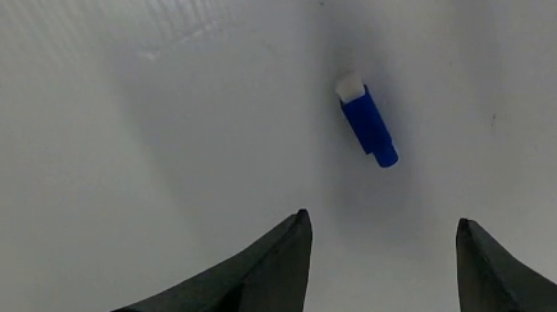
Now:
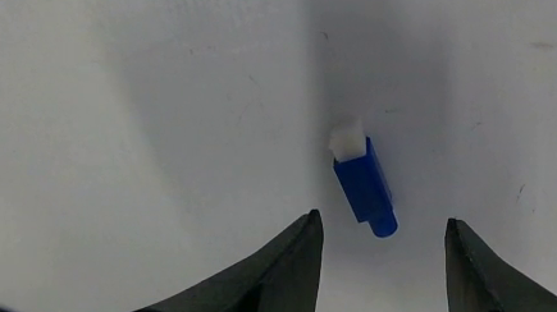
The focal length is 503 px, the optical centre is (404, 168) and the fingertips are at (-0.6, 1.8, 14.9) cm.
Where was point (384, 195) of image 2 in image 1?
[383, 130]
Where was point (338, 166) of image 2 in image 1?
[344, 106]
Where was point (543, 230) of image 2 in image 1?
[518, 153]
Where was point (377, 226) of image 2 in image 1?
[380, 158]
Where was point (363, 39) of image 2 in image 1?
[350, 2]
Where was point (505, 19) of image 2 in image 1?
out of view
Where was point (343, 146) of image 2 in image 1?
[347, 90]
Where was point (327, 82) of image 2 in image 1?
[327, 41]
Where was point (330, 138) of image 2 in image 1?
[336, 85]
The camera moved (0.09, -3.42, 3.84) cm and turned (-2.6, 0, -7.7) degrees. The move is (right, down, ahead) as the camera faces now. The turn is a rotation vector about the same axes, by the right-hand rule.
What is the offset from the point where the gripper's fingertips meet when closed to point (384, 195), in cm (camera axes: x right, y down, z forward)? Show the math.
Same point in image 1: (383, 130)
Lens distortion: small
Without the rotation = (383, 130) rotated by (2.6, 0, 7.7) degrees = (390, 105)
Parallax in y = 105 − 195 = -90 px
Pixels from centre = 105 − 168 = -63 px
Depth = (focal length × move down − pixels from centre × move ahead) / parallax = (503 × (-3.42) − (-63) × 3.84) / (-90) = (-1720.26 − (-241.92)) / (-90) = -1478.34 / (-90) = 16.4 cm
Right of the camera = (x − centre x) × depth / focal length = (384 − 404) × 16.4 / 503 = -0.7 cm
Down from the camera = (y − centre y) × depth / focal length = (195 − 168) × 16.4 / 503 = 0.9 cm
Offset = (right, down, depth) − fingertips = (-0.7, 0.9, 16.4) − (-0.6, 1.8, 14.9) = (-0.1, -0.9, 1.5) cm
Between the fingers? no
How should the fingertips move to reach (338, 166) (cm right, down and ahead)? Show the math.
Same point in image 1: (344, 106)
Lens distortion: small
Without the rotation = (344, 106) rotated by (2.6, 0, 7.7) degrees = (354, 75)
Parallax in y = 75 − 166 = -91 px
Pixels from centre = 75 − 168 = -93 px
Depth = (focal length × move down − pixels from centre × move ahead) / parallax = (503 × (-3.42) − (-93) × 3.84) / (-91) = (-1720.26 − (-357.12)) / (-91) = -1363.14 / (-91) = 15.0 cm
Right of the camera = (x − centre x) × depth / focal length = (338 − 404) × 15.0 / 503 = -2.0 cm
Down from the camera = (y − centre y) × depth / focal length = (166 − 168) × 15.0 / 503 = -0.1 cm
Offset = (right, down, depth) − fingertips = (-2.0, -0.1, 15.0) − (-0.6, 1.8, 14.9) = (-1.4, -1.9, 0.1) cm
Between the fingers? maybe
